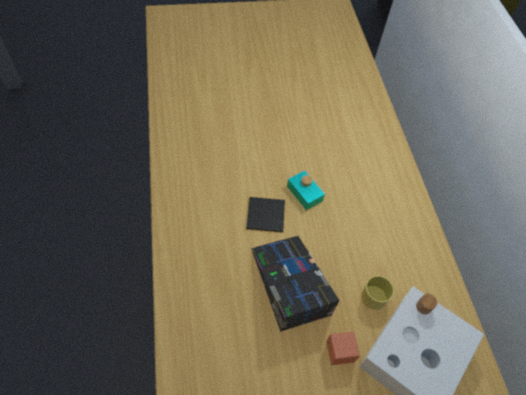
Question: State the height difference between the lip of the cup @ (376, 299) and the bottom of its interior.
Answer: About 4.1 cm

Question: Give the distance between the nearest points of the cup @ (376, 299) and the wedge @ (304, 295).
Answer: About 6.5 cm

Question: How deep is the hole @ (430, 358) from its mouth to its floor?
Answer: About 4.6 cm

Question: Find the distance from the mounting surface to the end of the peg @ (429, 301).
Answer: About 2.8 cm

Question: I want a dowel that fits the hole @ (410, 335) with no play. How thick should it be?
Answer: About 3.0 cm

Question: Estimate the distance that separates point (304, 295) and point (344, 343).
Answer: About 10.3 cm

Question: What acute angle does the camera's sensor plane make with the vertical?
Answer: About 57 deg

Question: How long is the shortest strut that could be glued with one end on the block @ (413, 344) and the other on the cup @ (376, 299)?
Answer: About 1.9 cm

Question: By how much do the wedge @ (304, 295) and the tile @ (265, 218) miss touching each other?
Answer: About 1.4 cm

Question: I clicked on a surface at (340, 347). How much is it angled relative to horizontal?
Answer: About 0 deg

